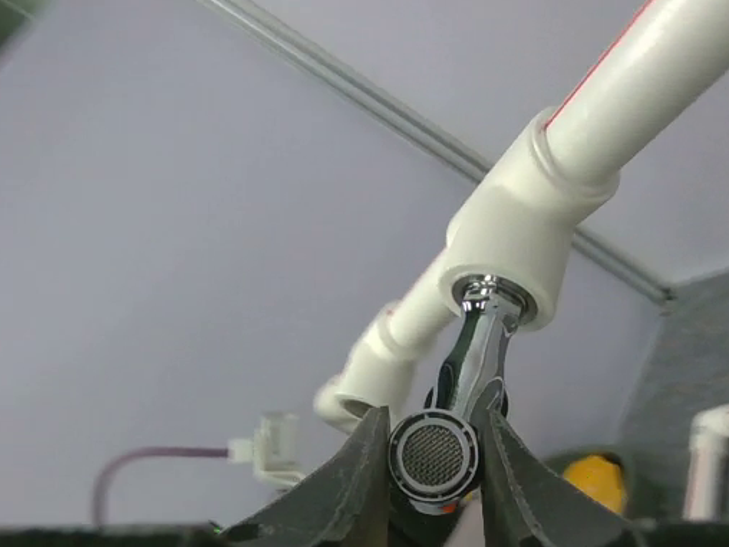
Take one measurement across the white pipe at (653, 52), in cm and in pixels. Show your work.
Real span ~ 2.3 cm
Opposite edges: (629, 25), (695, 97)
Span in pixels = sqrt((695 - 629)**2 + (97 - 25)**2) = 98 px
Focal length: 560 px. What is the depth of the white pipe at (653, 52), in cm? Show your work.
Depth = focal length * real span / span in pixels = 560 * 2.3 / 98 = 13.1 cm
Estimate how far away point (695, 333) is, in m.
0.74
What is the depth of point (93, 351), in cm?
66.5
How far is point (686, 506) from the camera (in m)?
0.56
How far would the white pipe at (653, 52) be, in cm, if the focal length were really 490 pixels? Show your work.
Depth = focal length * real span / span in pixels = 490 * 2.3 / 98 = 11.5 cm
